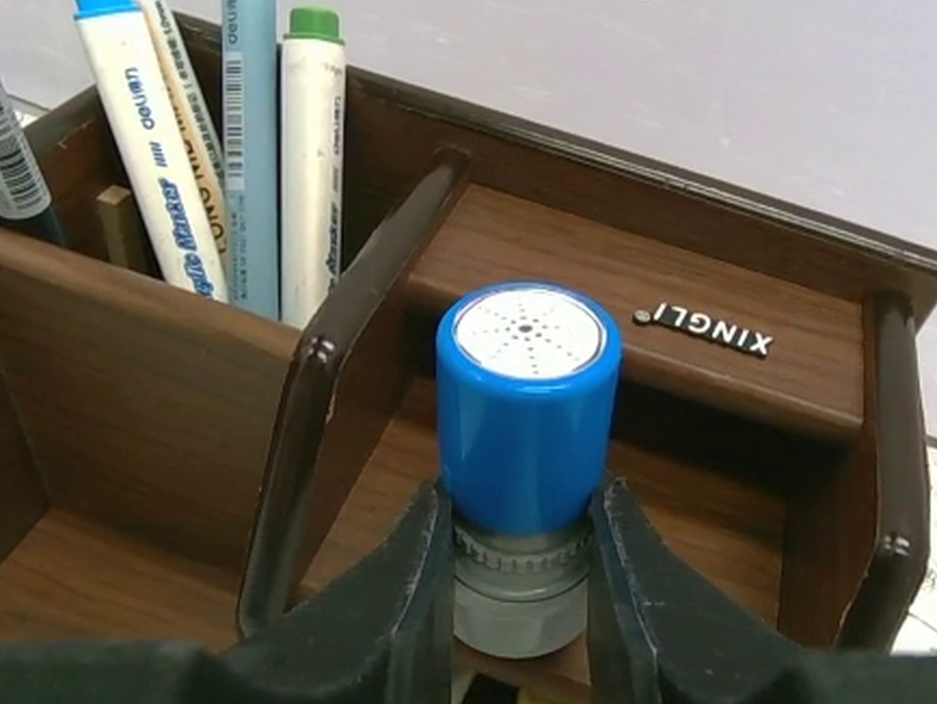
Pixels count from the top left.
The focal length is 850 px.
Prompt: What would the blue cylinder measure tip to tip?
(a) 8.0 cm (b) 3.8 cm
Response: b

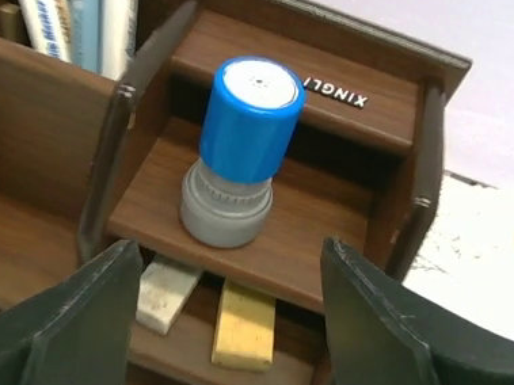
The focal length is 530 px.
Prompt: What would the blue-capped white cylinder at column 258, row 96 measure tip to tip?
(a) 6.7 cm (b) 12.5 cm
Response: a

